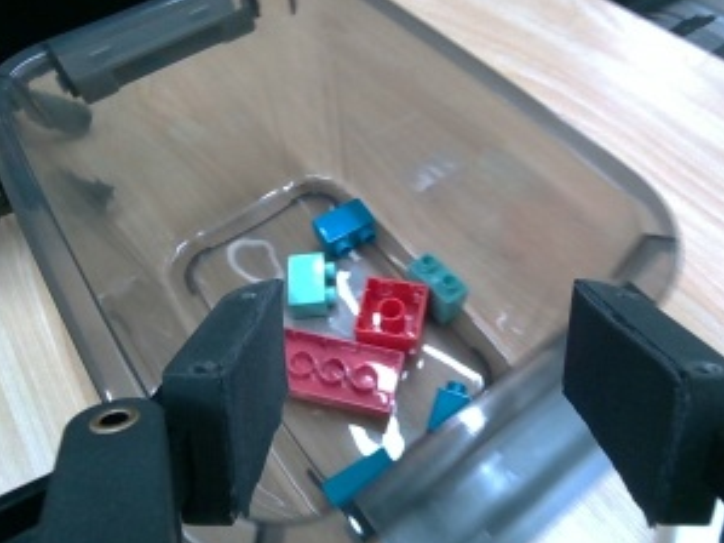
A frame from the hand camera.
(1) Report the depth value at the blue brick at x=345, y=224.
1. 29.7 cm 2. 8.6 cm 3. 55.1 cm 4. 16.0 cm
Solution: 1.
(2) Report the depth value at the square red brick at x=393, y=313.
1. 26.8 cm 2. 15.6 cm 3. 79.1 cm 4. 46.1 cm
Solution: 1.
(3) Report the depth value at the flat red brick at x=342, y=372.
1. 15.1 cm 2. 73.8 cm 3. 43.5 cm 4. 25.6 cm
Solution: 4.
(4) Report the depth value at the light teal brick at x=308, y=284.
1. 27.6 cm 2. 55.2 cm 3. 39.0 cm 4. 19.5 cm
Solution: 1.
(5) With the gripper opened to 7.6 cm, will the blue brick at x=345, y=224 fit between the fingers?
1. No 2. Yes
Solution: 2.
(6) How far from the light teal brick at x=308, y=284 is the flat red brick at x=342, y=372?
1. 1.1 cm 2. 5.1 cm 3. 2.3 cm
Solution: 2.
